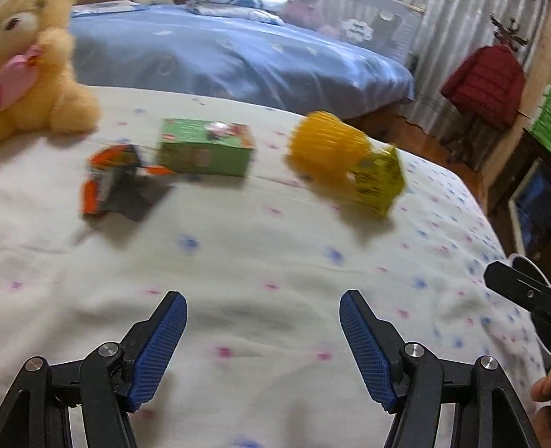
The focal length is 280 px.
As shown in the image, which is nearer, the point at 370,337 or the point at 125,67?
the point at 370,337

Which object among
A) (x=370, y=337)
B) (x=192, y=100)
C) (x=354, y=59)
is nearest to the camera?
(x=370, y=337)

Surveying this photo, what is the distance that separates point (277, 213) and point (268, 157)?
86mm

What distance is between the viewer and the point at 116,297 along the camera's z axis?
144 millimetres

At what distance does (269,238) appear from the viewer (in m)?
0.21

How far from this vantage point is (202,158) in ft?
0.77

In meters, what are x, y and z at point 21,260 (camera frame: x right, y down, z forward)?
(-0.176, 0.026, 0.134)

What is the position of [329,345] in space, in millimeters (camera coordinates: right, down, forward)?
(34, 75, 161)

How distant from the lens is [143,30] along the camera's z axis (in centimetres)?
47.4

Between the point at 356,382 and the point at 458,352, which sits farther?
the point at 458,352

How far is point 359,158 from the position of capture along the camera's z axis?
0.841 feet

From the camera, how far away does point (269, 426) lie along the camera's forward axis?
0.388ft

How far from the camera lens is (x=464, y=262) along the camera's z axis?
0.826ft

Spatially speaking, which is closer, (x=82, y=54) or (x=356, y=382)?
(x=356, y=382)

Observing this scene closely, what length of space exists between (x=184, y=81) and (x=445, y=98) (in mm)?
2263

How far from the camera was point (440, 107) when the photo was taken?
210.0cm

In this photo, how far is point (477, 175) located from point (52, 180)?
2720 mm

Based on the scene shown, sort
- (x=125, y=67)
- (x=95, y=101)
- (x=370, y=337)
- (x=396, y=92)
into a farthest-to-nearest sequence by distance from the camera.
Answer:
(x=396, y=92) > (x=125, y=67) > (x=95, y=101) > (x=370, y=337)

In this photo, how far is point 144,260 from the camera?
168 mm

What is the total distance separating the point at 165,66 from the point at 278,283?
0.44m

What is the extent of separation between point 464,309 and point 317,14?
233.3cm

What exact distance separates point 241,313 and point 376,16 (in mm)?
2190

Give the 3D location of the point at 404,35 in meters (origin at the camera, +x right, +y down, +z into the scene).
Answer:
(0.923, -1.309, 1.484)
